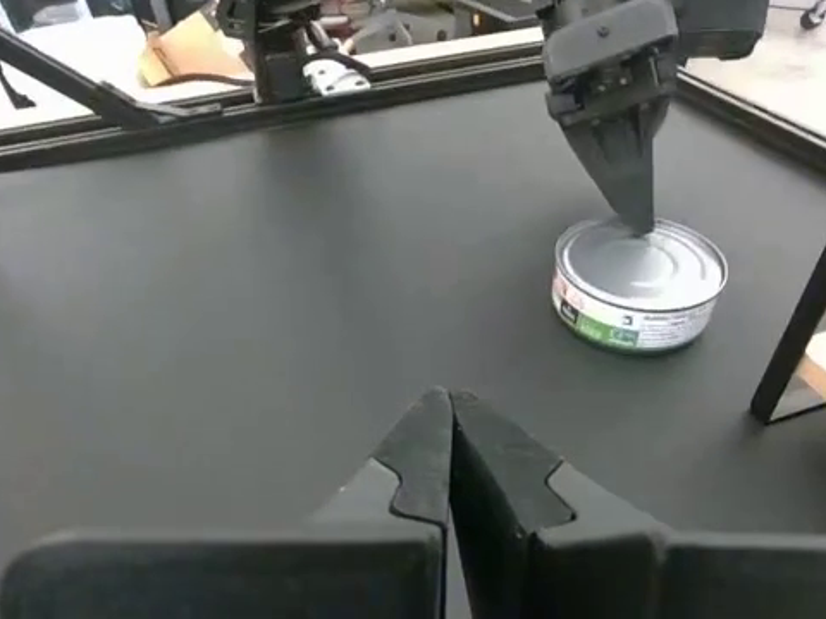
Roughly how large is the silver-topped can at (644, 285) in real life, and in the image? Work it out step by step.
Physical size ~ 8.1 cm
Endpoints: (555, 283), (721, 288)
Apparent size = sqrt((721 - 555)**2 + (288 - 283)**2) = 166 px
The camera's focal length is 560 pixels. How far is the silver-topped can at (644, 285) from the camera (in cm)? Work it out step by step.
Depth = focal length * physical size / apparent size = 560 * 8.1 / 166 = 27.3 cm
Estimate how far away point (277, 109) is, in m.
0.538
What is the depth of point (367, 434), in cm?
26.5
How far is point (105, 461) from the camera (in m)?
0.263
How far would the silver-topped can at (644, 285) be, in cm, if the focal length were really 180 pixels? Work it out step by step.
Depth = focal length * physical size / apparent size = 180 * 8.1 / 166 = 8.8 cm
